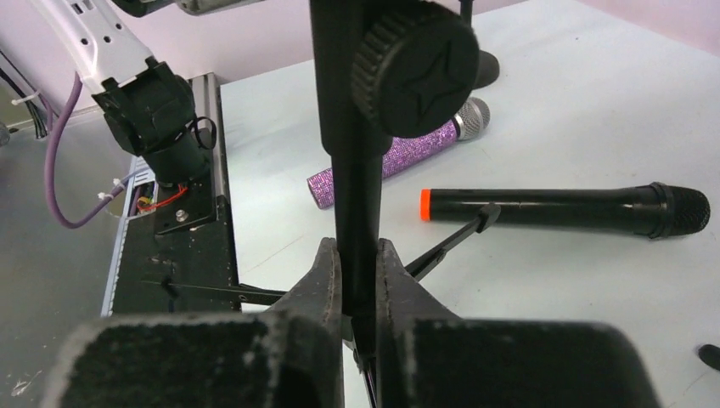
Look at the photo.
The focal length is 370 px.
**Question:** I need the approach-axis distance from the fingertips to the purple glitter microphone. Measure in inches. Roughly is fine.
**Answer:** 9 inches

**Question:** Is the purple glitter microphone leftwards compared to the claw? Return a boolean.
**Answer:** False

